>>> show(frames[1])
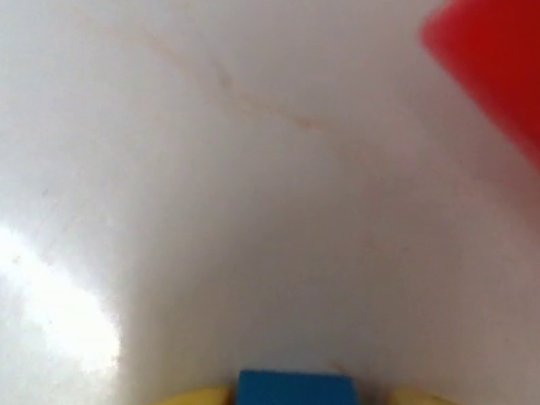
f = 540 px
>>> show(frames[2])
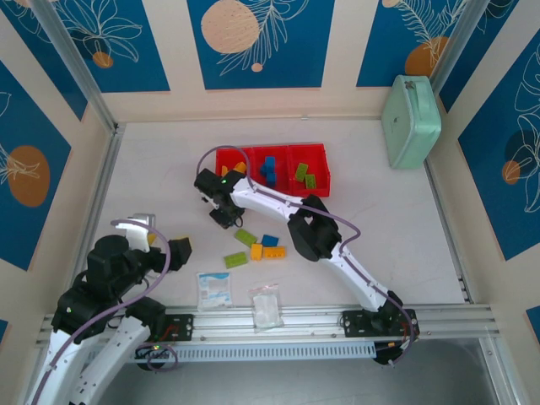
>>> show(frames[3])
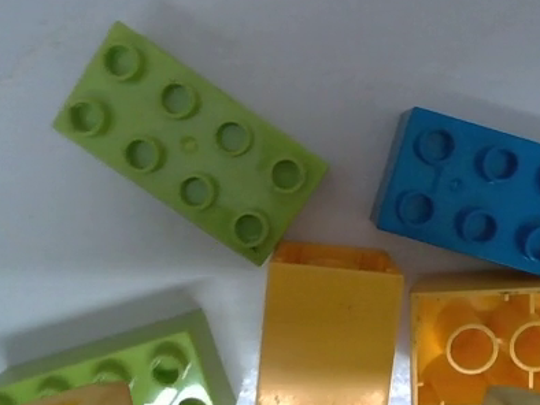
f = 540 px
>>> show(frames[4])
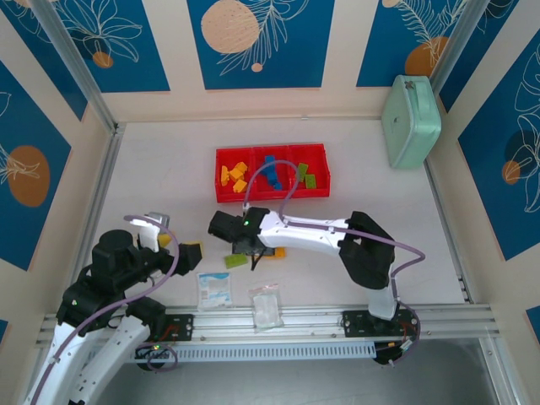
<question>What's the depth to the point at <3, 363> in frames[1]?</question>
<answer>~0.092 metres</answer>
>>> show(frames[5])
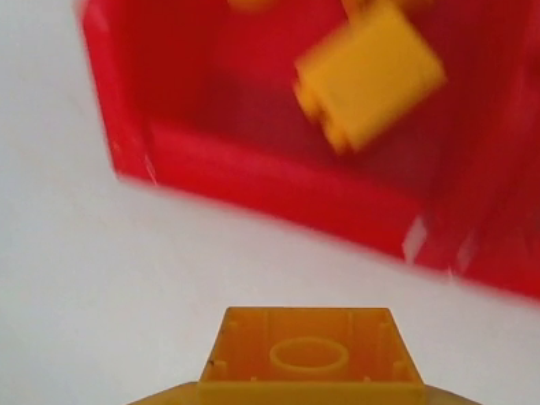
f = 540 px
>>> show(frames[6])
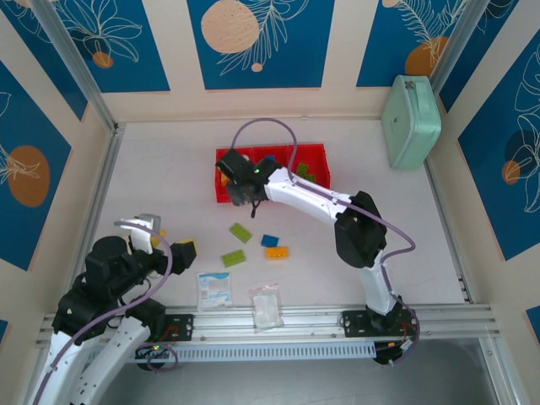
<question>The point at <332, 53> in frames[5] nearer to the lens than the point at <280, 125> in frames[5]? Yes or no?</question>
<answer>yes</answer>
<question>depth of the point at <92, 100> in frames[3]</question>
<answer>~0.135 metres</answer>
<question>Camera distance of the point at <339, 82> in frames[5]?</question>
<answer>~0.179 metres</answer>
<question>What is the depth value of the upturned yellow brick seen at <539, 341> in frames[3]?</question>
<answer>~0.131 metres</answer>
